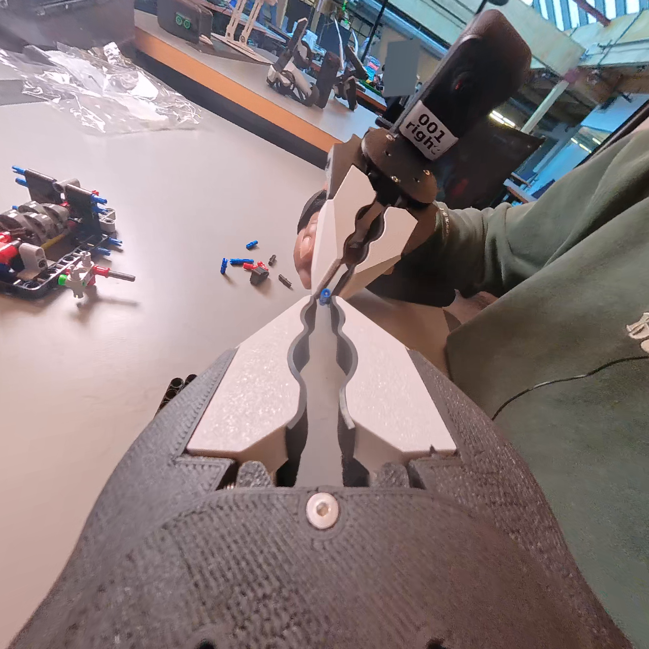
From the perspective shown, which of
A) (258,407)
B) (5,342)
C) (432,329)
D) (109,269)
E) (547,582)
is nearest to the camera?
(547,582)

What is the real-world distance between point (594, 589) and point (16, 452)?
0.299 meters

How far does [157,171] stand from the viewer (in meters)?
0.329

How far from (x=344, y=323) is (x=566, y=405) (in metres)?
0.190

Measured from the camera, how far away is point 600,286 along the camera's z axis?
209 millimetres

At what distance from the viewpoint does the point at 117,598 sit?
1.58 inches

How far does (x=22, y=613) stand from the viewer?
98 millimetres

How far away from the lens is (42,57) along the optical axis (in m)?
0.364

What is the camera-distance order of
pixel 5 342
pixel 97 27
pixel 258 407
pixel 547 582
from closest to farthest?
1. pixel 547 582
2. pixel 258 407
3. pixel 5 342
4. pixel 97 27

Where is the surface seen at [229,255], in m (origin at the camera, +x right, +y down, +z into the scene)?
(-0.098, -0.071, 0.280)

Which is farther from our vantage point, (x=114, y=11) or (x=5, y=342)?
(x=114, y=11)

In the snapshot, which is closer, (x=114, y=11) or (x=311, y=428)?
(x=311, y=428)

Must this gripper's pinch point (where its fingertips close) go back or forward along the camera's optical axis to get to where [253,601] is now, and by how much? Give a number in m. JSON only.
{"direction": "back", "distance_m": 0.113}

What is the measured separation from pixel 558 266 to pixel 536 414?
0.139 metres

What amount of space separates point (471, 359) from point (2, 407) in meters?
0.333

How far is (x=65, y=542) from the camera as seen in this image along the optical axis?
0.372 feet

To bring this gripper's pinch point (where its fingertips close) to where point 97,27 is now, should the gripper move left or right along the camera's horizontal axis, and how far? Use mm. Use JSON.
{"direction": "left", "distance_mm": 348}

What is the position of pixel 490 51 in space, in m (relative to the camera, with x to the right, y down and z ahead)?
(0.090, -0.149, 0.148)

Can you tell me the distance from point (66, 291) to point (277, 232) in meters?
0.222

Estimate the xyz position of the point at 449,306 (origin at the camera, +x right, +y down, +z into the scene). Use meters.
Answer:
(0.189, -0.028, 0.412)

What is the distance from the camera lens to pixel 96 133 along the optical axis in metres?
0.329

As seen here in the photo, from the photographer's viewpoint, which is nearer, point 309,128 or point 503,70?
point 503,70

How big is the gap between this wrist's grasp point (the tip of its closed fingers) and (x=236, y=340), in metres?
0.097

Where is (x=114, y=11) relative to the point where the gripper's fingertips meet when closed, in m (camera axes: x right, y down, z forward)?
(-0.329, -0.475, 0.273)

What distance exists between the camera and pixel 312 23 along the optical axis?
454.0 centimetres

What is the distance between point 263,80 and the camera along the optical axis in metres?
0.685

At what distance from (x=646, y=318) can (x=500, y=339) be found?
3.67 inches
